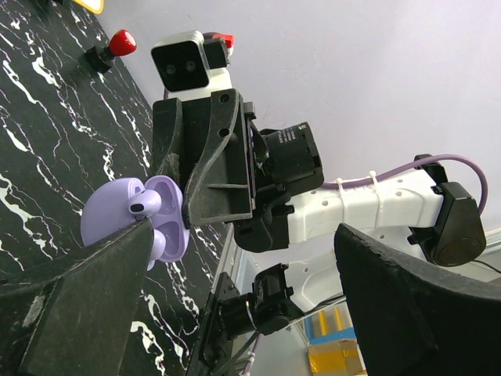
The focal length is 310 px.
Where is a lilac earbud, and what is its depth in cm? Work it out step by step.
Position in the image: (145, 204)
Opposite edges: (127, 203), (160, 203)
Span in pixels = 160 − 127 = 33 px
Physical span ≈ 1.6 cm
Distance from the camera = focal length × physical span / span in pixels = 310 × 1.6 / 33 = 15.0 cm
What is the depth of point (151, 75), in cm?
64.0
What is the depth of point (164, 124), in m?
0.23
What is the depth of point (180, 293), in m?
0.46
